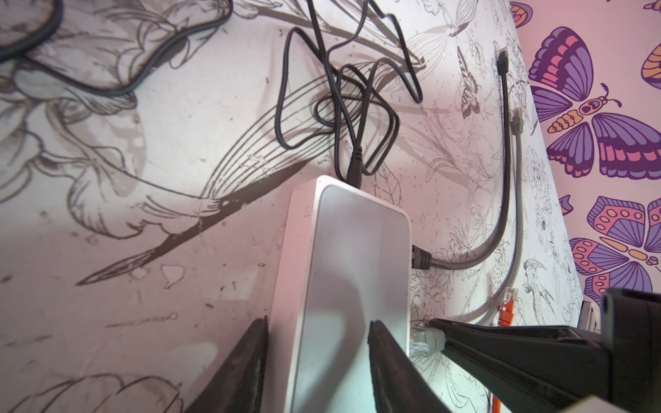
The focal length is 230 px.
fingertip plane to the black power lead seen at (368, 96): 0.112 metres.
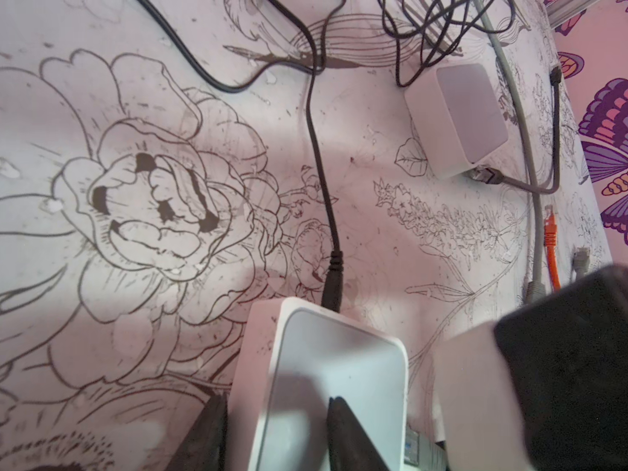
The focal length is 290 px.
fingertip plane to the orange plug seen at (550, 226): 0.243 metres.
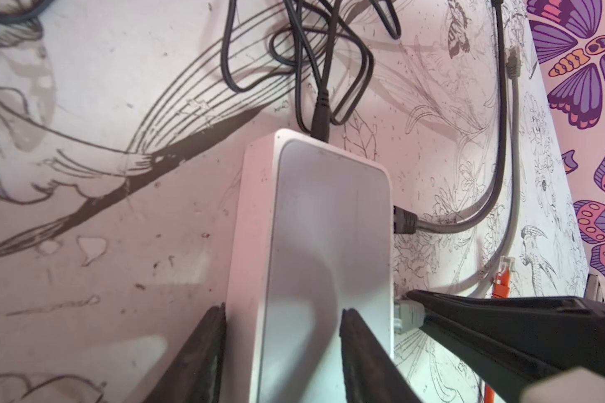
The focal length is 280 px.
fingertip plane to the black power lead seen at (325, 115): 0.070 metres.
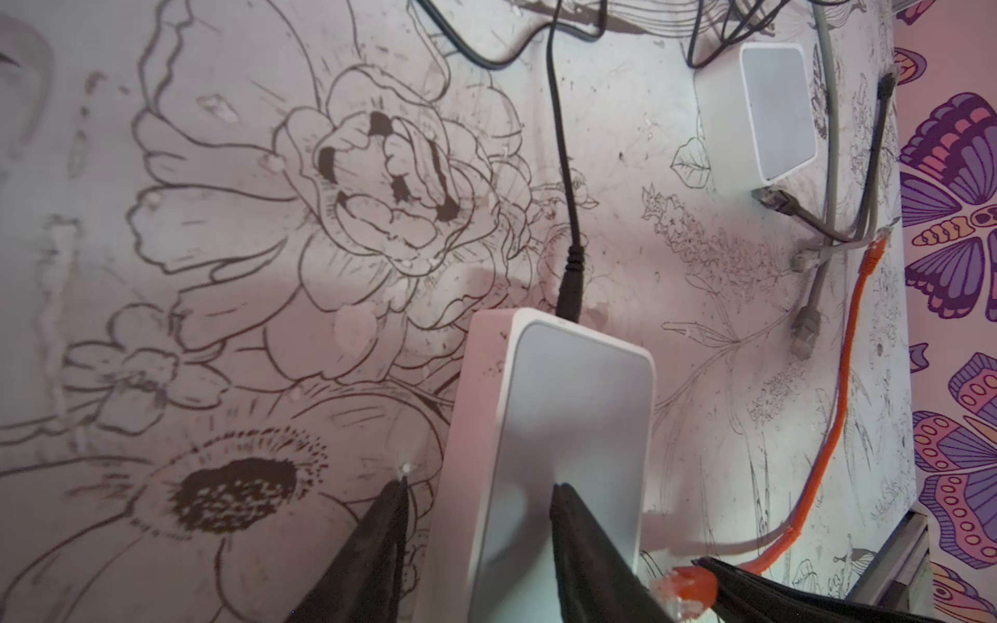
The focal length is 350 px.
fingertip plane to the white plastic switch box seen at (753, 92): 0.144 metres.
